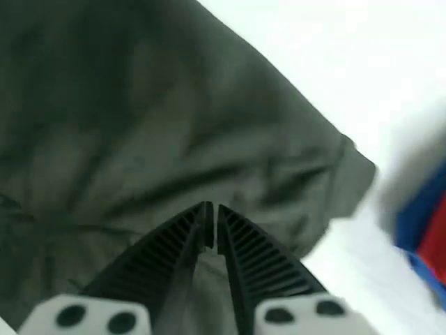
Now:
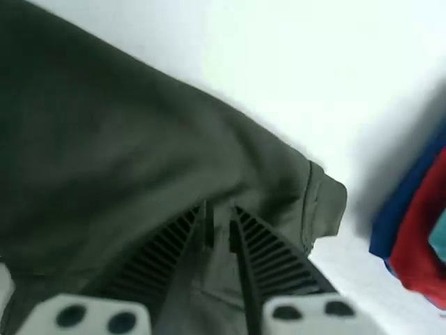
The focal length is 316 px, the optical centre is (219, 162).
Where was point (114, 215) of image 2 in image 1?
[132, 162]
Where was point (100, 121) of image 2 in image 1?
[138, 55]
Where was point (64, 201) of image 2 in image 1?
[78, 135]
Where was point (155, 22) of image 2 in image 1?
out of view
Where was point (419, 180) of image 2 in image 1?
out of view
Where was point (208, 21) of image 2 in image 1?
out of view
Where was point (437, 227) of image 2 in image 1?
out of view
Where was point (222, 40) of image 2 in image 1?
out of view
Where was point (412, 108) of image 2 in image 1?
out of view
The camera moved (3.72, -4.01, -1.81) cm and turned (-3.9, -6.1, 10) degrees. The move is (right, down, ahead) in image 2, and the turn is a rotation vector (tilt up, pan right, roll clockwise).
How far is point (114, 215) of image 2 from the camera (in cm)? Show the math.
Match in image 1: (132, 162)
Lens distortion: small
Corrected for the turn = (132, 162) rotated by (3.9, 6.1, -10) degrees = (167, 153)
Disparity in y = 153 − 215 = -62 px
Pixels from centre = 153 − 162 = -9 px
Depth = (focal length × move down − pixels from centre × move ahead) ÷ disparity = (316 × (-4.01) − (-9) × (-1.81)) ÷ (-62) = (-1267.16 − 16.29) ÷ (-62) = -1283.45 ÷ (-62) = 20.7 cm
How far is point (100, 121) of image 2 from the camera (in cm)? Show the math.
Match in image 1: (138, 55)
Lens distortion: small
Corrected for the turn = (138, 55) rotated by (3.9, 6.1, -10) degrees = (152, 46)
Disparity in y = 46 − 121 = -75 px
Pixels from centre = 46 − 162 = -116 px
Depth = (focal length × move down − pixels from centre × move ahead) ÷ disparity = (316 × (-4.01) − (-116) × (-1.81)) ÷ (-75) = (-1267.16 − 209.96) ÷ (-75) = -1477.12 ÷ (-75) = 19.7 cm
